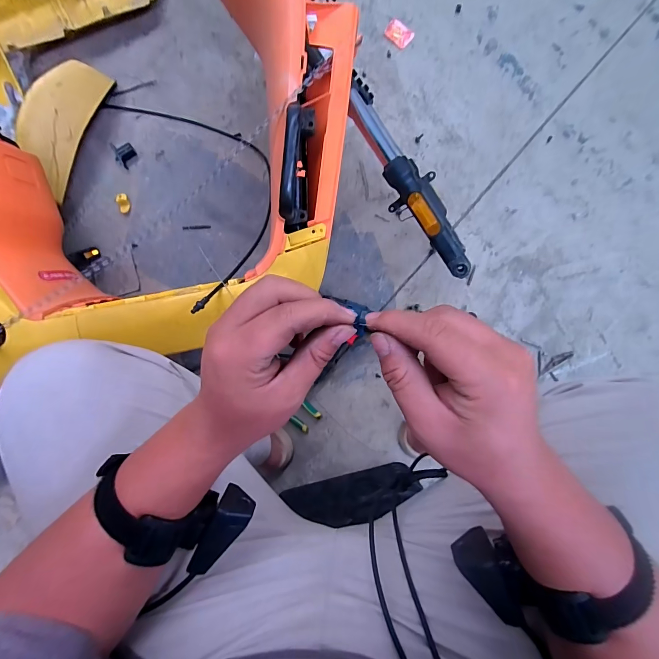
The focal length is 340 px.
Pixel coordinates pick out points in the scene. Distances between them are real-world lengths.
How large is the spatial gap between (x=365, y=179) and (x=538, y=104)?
0.462 m

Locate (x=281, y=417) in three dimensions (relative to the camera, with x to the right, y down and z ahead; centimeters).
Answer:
(-3.3, 6.0, 23.2)

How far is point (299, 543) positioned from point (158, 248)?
2.386 feet

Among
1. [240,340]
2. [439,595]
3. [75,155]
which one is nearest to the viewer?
[240,340]

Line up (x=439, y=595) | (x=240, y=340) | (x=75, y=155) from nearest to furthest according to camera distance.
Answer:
(x=240, y=340) → (x=439, y=595) → (x=75, y=155)

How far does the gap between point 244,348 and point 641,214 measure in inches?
41.93

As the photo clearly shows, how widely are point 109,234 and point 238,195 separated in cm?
32.7

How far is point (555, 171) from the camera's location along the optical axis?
2.713ft

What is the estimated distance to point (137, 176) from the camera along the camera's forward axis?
2.731 feet

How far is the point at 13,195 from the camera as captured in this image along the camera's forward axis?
0.578m

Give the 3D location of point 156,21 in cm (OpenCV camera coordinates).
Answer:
(-43.4, -77.2, 85.5)

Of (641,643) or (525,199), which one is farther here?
(525,199)

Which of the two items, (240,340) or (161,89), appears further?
(161,89)

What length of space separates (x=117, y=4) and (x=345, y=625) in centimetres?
129.3

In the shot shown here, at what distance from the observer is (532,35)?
839 millimetres

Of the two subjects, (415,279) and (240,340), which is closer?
(240,340)

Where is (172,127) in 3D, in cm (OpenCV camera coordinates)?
(-38.7, -49.6, 83.9)

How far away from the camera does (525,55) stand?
835 millimetres

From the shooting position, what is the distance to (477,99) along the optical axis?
0.830m

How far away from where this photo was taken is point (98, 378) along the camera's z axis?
323 millimetres

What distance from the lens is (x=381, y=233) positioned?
808 mm

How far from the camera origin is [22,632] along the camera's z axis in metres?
0.220

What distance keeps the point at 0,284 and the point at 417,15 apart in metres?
1.066
